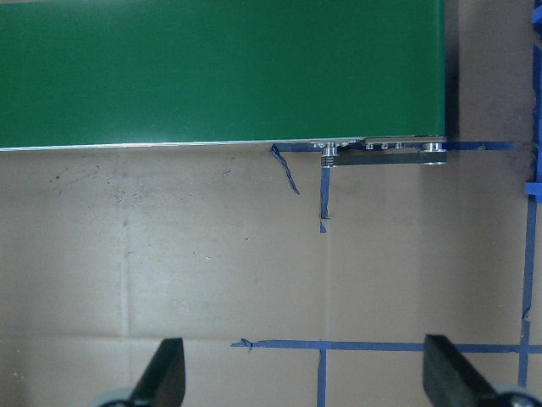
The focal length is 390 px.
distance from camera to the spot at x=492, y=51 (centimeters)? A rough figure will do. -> Somewhere near 44 centimeters.
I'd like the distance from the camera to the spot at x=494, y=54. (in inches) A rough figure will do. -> It's about 18 inches away.
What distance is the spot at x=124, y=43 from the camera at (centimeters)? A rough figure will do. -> 40 centimeters or so.
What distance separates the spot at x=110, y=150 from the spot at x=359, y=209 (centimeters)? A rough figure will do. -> Best guess: 31 centimeters.
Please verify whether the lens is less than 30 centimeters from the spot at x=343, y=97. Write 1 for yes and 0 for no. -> 0
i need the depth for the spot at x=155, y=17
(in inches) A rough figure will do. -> It's about 16 inches away.
